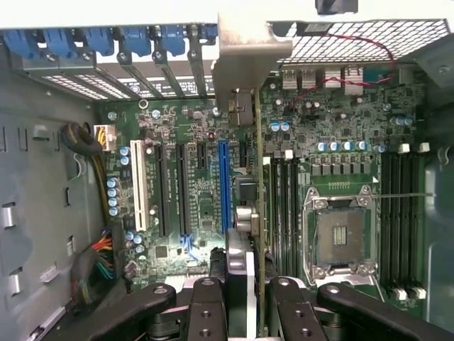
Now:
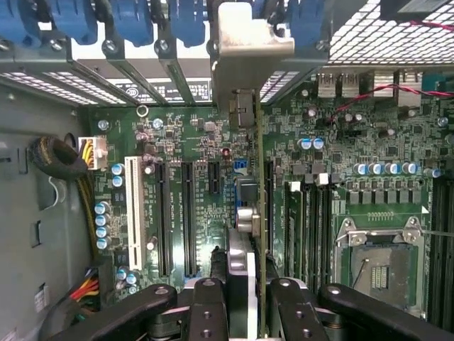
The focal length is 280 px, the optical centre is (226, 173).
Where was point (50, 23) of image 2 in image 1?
[82, 42]
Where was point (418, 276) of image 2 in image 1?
[371, 234]
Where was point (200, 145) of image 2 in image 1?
[190, 131]
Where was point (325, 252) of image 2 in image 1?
[294, 215]
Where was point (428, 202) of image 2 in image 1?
[378, 173]
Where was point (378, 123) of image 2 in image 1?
[335, 109]
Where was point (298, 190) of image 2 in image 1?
[268, 163]
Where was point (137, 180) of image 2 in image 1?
[140, 159]
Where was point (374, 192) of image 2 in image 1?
[333, 165]
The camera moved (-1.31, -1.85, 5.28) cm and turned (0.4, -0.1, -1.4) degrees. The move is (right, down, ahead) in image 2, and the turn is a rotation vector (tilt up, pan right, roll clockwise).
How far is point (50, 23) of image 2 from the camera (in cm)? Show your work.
Same point in image 1: (82, 42)
Lens distortion: small
Without the rotation = (82, 42) rotated by (-0.4, 0.1, 1.4) degrees = (86, 41)
Shift in x = 86 − 50 = 36 px
Pixels from centre = 86 − 226 = -140 px
Depth = (focal length × move right − pixels from centre × move ahead) ÷ shift = (280 × (-1.31) − (-140) × 5.28) ÷ 36 = (-366.8 − (-739.2)) ÷ 36 = 372.4 ÷ 36 = 10.3 cm
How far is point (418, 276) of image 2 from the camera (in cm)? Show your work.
Same point in image 1: (371, 234)
Lens distortion: small
Without the rotation = (371, 234) rotated by (-0.4, 0.1, 1.4) degrees = (370, 240)
Shift in x = 370 − 418 = -48 px
Pixels from centre = 370 − 226 = 144 px
Depth = (focal length × move right − pixels from centre × move ahead) ÷ shift = (280 × (-1.31) − 144 × 5.28) ÷ (-48) = (-366.8 − 760.32) ÷ (-48) = -1127.12 ÷ (-48) = 23.5 cm
